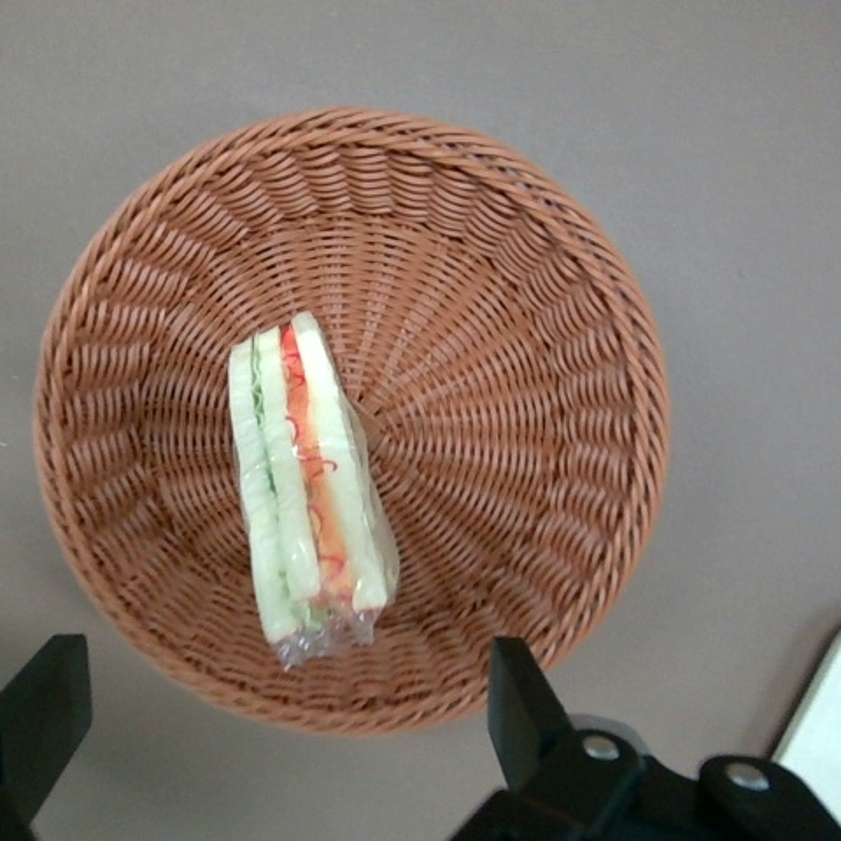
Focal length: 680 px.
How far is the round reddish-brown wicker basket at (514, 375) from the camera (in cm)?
31.5
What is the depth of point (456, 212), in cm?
31.6
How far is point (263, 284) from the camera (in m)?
0.341
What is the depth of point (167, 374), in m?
0.353
